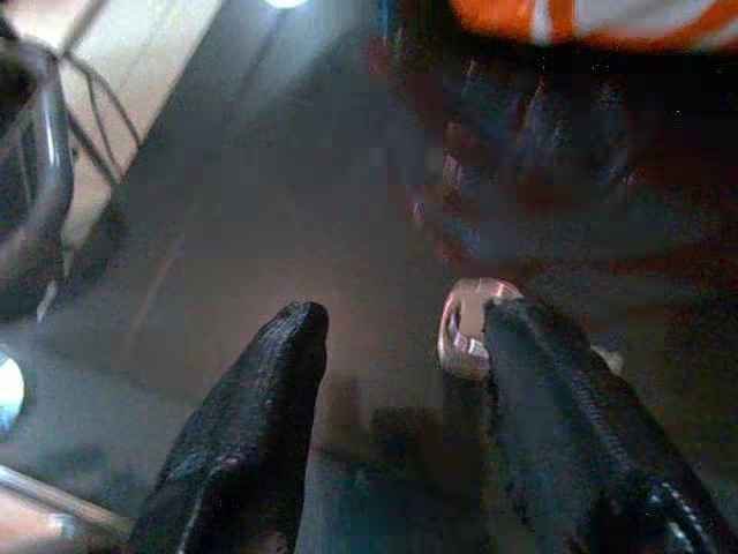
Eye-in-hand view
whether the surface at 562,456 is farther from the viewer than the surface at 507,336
no
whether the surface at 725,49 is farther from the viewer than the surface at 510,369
yes
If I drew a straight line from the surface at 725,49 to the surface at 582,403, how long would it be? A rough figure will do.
6 inches
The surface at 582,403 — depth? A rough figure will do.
3 inches
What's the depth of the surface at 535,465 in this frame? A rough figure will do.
3 inches
